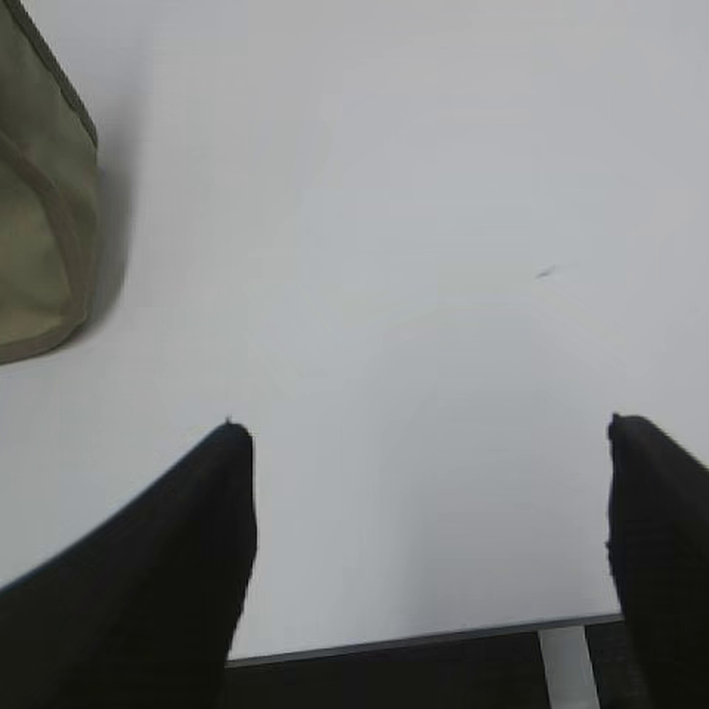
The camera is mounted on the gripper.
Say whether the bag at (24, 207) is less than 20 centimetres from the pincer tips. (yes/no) No.
